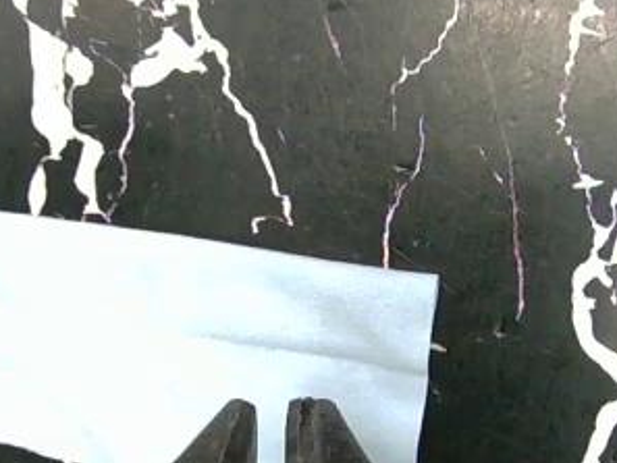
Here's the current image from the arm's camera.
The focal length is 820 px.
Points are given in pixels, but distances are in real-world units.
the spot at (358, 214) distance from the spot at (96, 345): 3 inches
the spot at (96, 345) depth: 8 inches
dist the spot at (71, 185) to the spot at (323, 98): 3 inches
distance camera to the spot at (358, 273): 7 inches
